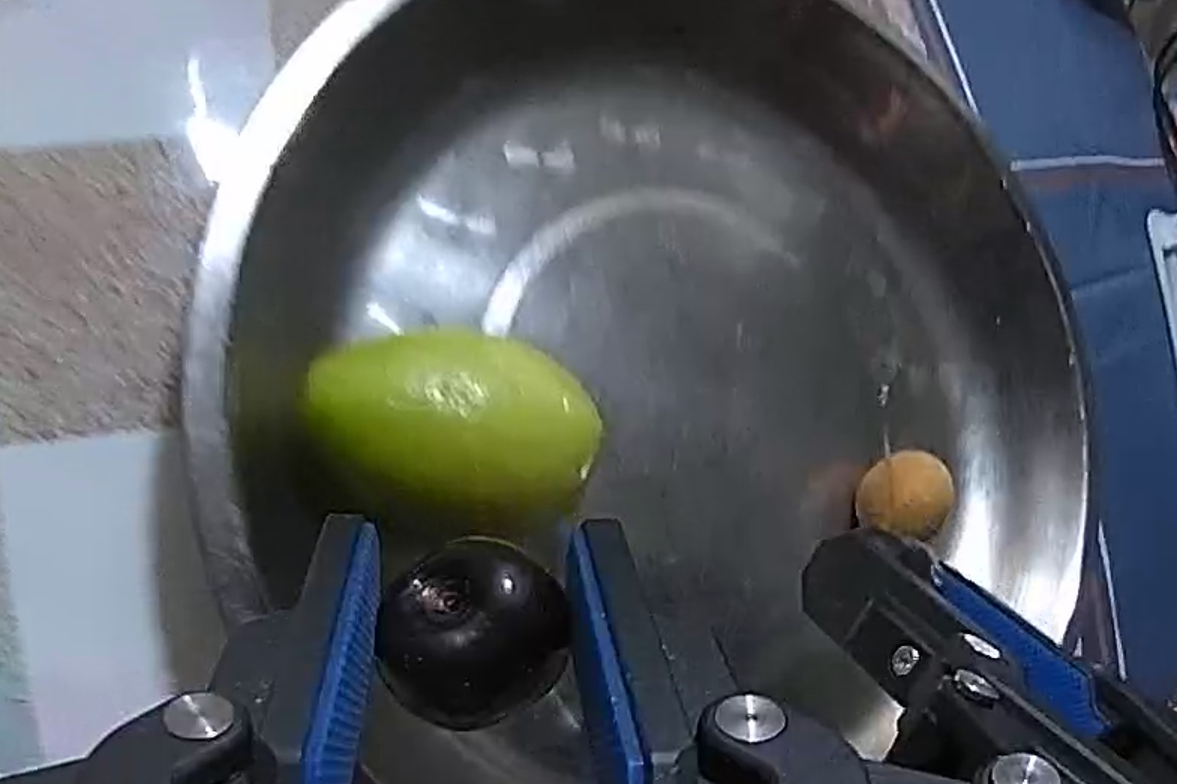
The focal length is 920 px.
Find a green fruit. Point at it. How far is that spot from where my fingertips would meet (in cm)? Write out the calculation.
Where the fingertips would meet: pixel (458, 538), depth ≈ 13.1 cm
Green fruit: pixel (441, 418), depth ≈ 15.4 cm
Forward = object depth - fingertip depth = 15.4 - 13.1 = 2.3 cm
Right of the fingertips ≈ -0.3 cm
Down from the fingertips ≈ -1.5 cm
Total distance = √(forward² + right² + down²) = √(2.3² + (-0.3)² + (-1.5)²) = 2.8 cm
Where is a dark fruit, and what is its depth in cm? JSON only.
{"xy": [474, 628], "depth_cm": 11.2}
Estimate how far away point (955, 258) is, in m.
0.24
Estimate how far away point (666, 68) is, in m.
0.23
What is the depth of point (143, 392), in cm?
17.1
